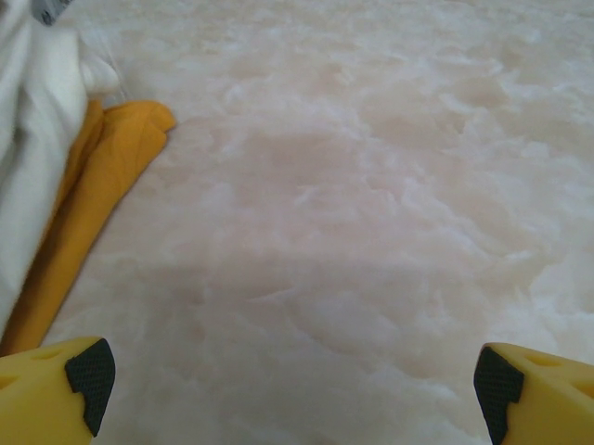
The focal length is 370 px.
Find out if point <26, 364> is farther than 41 mm from the camera
(A) No
(B) Yes
-> (B)
How far into the scene is the mustard-yellow t-shirt located at <102, 176>, counting from the camera?
(A) 94 mm
(B) 45 mm
(C) 194 mm
(D) 402 mm
-> (C)
What's the range from the camera to point <133, 269>?
(A) 184 mm
(B) 118 mm
-> (A)
quick check: point <438, 169> or point <82, 248> closer to cam?
(A) point <438, 169>
(B) point <82, 248>
-> (B)
Where along the depth axis is point <469, 349>, counting from the camera?
(A) 99 mm
(B) 163 mm
(C) 36 mm
(D) 60 mm
-> (B)
Tell me how far into the scene point <399, 409> sits, measured from the camera.
(A) 317 mm
(B) 150 mm
-> (B)
